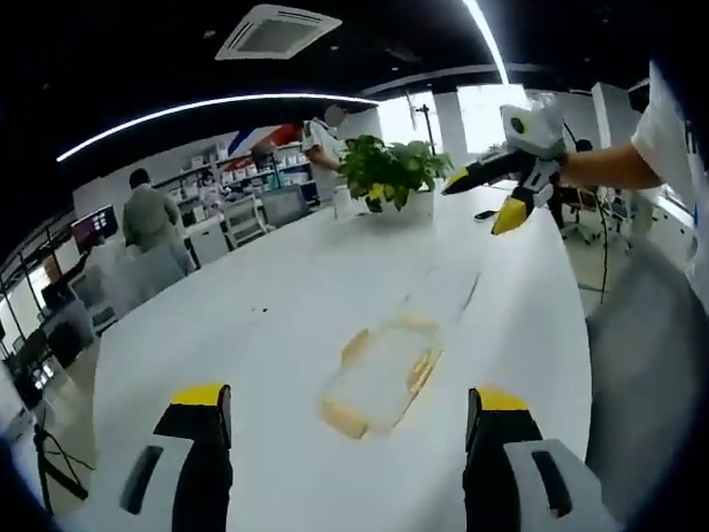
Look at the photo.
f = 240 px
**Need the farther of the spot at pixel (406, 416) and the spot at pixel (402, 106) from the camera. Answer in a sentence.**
Depth comparison of the spot at pixel (406, 416) and the spot at pixel (402, 106): the farther is the spot at pixel (402, 106).

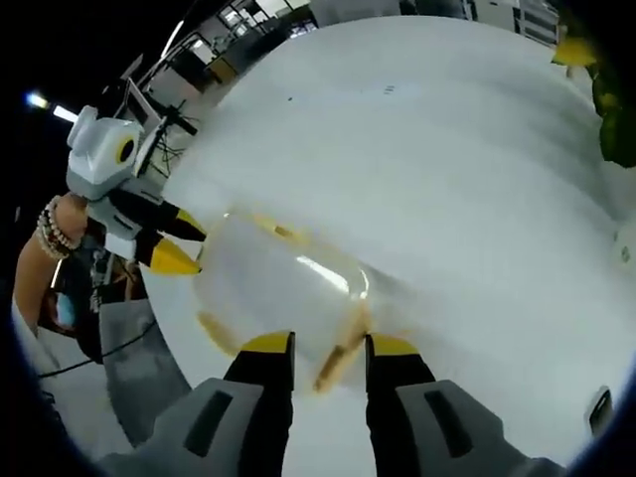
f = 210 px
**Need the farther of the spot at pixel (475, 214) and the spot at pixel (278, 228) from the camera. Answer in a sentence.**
Depth comparison of the spot at pixel (475, 214) and the spot at pixel (278, 228): the farther is the spot at pixel (278, 228).

